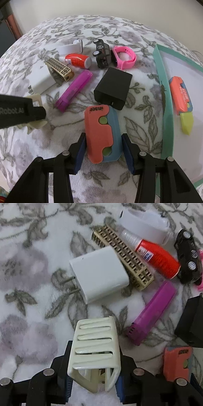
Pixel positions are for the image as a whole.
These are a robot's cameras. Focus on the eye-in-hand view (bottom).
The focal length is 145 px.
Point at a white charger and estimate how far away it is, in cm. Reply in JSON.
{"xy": [99, 273], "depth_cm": 11.9}
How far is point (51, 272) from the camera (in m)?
0.139
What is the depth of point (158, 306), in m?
0.141
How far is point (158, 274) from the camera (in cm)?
15.4
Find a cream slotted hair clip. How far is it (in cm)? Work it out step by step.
Position in the image: (95, 341)
Endpoints: (69, 358), (119, 352)
Size in the image = √((119 − 69)² + (358 − 352)²) = 50 px
Actual size ≈ 3.0 cm
Distance = focal length × actual size / size in the image = 145 × 3.0 / 50 = 8.7 cm
